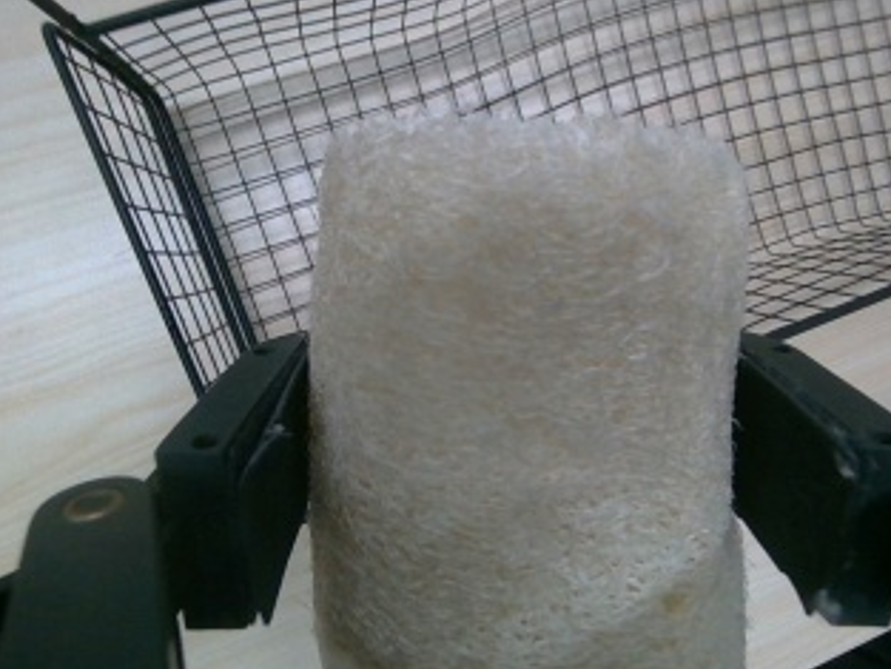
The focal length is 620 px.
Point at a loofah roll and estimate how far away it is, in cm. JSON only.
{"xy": [528, 297], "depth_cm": 6.7}
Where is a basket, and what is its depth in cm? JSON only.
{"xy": [875, 95], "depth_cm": 28.8}
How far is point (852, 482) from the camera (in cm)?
6.7
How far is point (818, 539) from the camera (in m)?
0.07
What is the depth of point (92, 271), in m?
0.23
